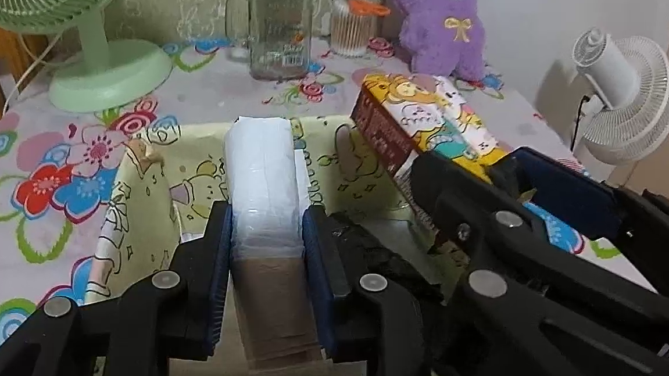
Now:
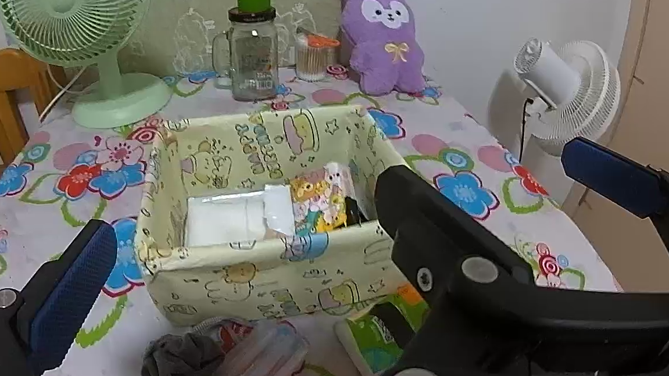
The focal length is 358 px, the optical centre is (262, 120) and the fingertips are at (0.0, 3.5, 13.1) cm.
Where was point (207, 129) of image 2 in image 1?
[211, 143]
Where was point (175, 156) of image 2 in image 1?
[159, 183]
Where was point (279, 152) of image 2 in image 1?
[323, 178]
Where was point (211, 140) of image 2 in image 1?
[217, 160]
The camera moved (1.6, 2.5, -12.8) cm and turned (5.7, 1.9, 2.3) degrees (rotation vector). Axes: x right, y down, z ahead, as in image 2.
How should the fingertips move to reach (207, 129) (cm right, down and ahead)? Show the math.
Same point in image 1: (211, 143)
Lens distortion: small
With the camera's turn undone = (211, 143) rotated by (-5.7, -1.9, -2.3) degrees = (200, 182)
Shift in y = 182 - 129 = 53 px
Pixels from centre = 182 - 120 = 62 px
Depth = (focal length * move down - pixels from centre * move ahead) / shift = (358 * 2.5 - 62 * (-12.8)) / 53 = (895 - (-793.6)) / 53 = 1688.6 / 53 = 31.9 cm
Right of the camera = (x - centre x) * depth / focal length = (207 - 262) * 31.9 / 358 = -4.9 cm
Down from the camera = (y - centre y) * depth / focal length = (129 - 120) * 31.9 / 358 = 0.8 cm
From the fingertips = (right, down, depth) - fingertips = (-4.9, 0.8, 31.9) - (0.0, 3.5, 13.1) = (-4.9, -2.7, 18.8) cm
Is that point where the fingertips would close? no
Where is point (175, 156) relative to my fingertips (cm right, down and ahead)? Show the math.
Same point in image 1: (159, 183)
Lens distortion: small
With the camera's turn undone = (159, 183) rotated by (-5.7, -1.9, -2.3) degrees = (147, 226)
Shift in y = 226 - 156 = 70 px
Pixels from centre = 226 - 120 = 106 px
Depth = (focal length * move down - pixels from centre * move ahead) / shift = (358 * 2.5 - 106 * (-12.8)) / 70 = (895 - (-1356.8)) / 70 = 2251.8 / 70 = 32.2 cm
Right of the camera ~ -8.1 cm
Down from the camera ~ 3.2 cm
From the fingertips = (right, down, depth) - fingertips = (-8.1, 3.2, 32.2) - (0.0, 3.5, 13.1) = (-8.1, -0.3, 19.1) cm
Is that point where the fingertips would close? no
